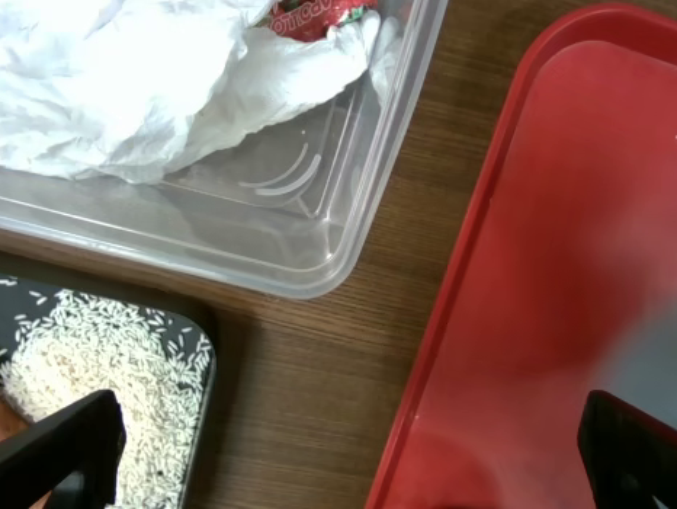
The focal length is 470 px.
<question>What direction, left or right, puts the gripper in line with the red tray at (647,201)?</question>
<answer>It's right for the red tray at (647,201).</answer>
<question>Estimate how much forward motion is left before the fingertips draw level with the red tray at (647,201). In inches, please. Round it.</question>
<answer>About 7 inches along the axis.</answer>
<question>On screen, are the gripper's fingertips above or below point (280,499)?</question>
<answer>The gripper's fingertips appear above point (280,499) in the image.</answer>
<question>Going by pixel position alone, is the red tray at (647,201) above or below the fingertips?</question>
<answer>The red tray at (647,201) appears above the fingertips in the photo.</answer>
